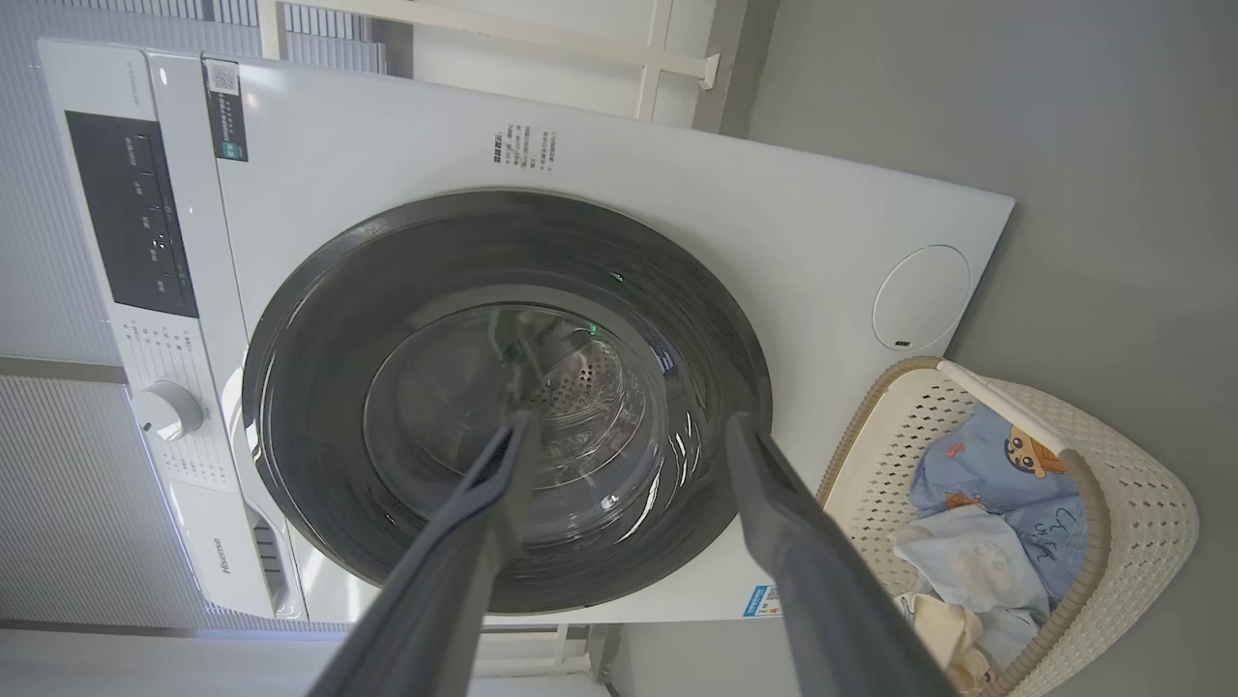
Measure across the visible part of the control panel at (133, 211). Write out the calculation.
True span: about 14.3 cm
Edge pixels: (112, 116), (155, 311)
Span in the image = sqrt((155 - 112)^2 + (311 - 116)^2) = 200 px
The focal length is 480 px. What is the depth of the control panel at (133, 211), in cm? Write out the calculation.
Distance = focal length * true span / span in the image = 480 * 14.3 / 200 = 34.3 cm
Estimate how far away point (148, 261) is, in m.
0.35
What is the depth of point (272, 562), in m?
0.49
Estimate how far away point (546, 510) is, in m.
0.53
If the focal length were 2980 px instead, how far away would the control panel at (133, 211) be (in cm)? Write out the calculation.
Distance = focal length * true span / span in the image = 2980 * 14.3 / 200 = 213.1 cm
